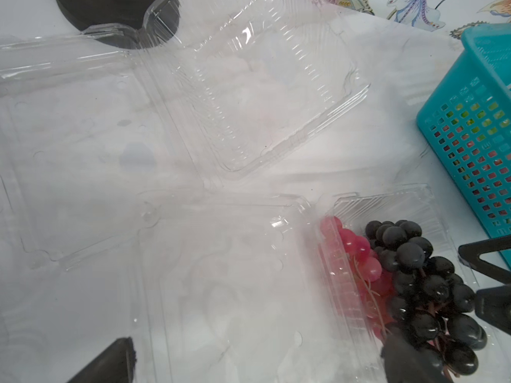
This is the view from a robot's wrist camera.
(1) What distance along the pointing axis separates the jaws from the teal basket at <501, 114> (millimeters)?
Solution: 218 mm or so.
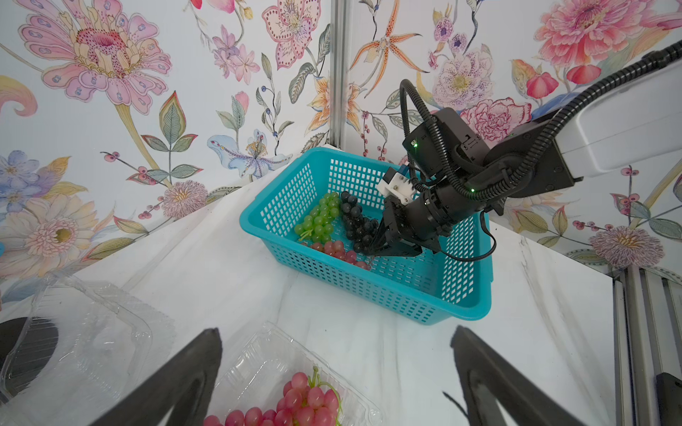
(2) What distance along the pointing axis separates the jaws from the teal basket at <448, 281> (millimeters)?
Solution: 218 mm or so.
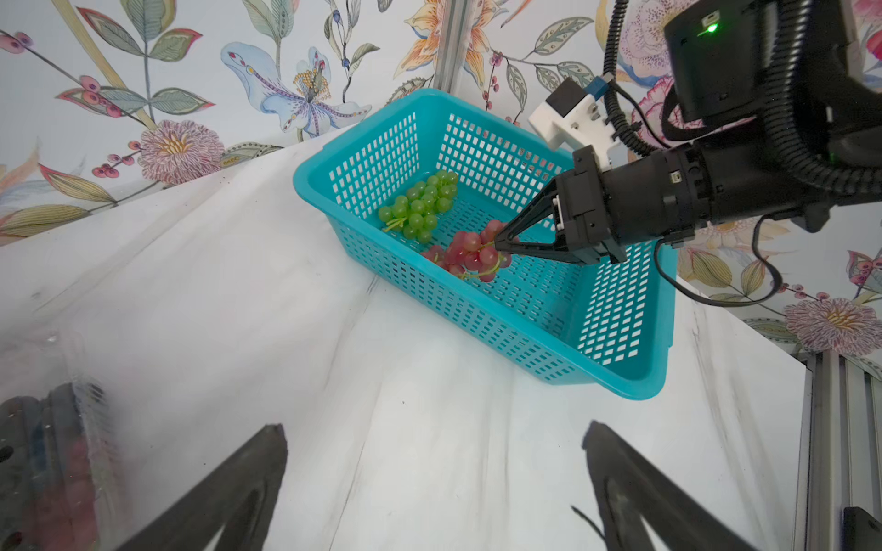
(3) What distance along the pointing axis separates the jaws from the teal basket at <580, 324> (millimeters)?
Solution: 224 mm or so.
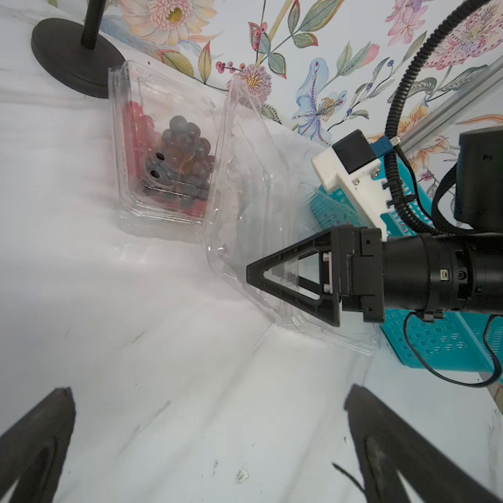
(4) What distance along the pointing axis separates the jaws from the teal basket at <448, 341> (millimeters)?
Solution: 188 mm or so.
